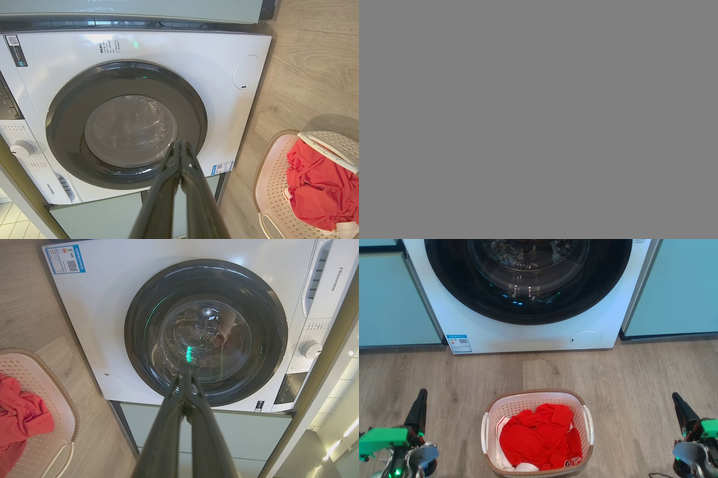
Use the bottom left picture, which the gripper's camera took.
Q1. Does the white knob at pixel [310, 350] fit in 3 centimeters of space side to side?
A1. no

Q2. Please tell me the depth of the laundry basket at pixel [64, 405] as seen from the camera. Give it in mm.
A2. 411 millimeters

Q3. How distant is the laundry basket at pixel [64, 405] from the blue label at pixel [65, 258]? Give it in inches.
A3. 15.8 inches

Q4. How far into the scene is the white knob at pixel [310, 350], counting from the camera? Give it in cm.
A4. 46.2 centimeters

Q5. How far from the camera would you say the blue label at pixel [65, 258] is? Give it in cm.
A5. 43.6 centimeters

